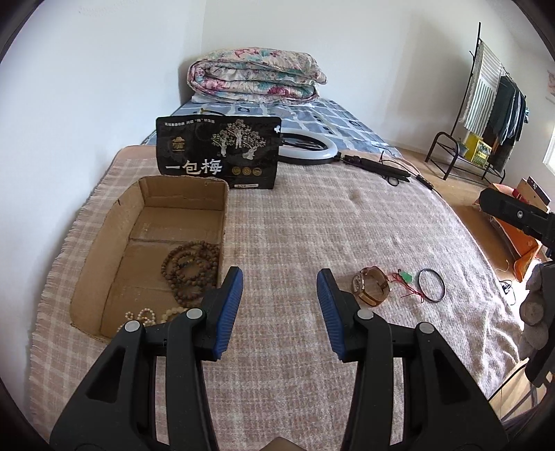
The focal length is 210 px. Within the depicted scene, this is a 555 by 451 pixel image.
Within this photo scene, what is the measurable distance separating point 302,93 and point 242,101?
1.105 ft

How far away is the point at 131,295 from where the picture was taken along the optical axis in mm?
217

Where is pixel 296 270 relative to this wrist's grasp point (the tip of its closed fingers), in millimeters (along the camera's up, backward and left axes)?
(-38, -166, -26)

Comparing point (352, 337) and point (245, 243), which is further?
point (245, 243)

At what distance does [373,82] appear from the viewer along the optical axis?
4.534 feet

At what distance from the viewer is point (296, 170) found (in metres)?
0.503

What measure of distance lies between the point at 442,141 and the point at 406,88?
0.675m

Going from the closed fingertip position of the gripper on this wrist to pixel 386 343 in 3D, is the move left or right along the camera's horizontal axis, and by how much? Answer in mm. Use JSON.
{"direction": "right", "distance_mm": 37}

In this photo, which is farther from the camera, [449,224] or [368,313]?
[449,224]

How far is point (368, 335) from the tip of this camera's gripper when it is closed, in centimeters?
7.7

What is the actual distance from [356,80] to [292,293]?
5.733ft

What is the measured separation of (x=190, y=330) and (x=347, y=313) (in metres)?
0.060

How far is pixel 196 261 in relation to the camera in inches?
10.50

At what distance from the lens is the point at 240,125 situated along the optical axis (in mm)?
345

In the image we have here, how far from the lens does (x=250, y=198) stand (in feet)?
1.318

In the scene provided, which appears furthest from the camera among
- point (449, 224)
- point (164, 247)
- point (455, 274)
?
point (449, 224)

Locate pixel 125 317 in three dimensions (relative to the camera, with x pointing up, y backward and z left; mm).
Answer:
(-122, -193, 189)

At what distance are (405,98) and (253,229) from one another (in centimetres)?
198.8

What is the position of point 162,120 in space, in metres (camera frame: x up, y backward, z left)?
(0.178, -0.319, 0.210)

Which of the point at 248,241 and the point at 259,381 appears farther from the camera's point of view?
the point at 248,241

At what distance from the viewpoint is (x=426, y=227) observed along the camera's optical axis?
408mm

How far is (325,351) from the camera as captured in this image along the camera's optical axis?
21.4 cm

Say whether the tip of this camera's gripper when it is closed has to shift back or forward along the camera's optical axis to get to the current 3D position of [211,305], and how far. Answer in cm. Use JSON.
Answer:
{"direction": "back", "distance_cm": 5.0}

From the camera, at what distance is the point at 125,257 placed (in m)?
0.256

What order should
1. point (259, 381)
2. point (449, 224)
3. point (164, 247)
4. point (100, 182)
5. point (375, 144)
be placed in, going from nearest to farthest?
point (259, 381) → point (164, 247) → point (100, 182) → point (449, 224) → point (375, 144)

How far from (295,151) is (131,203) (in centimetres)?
38.4

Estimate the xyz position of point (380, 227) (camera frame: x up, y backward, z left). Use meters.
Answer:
(-0.017, -0.386, -0.200)
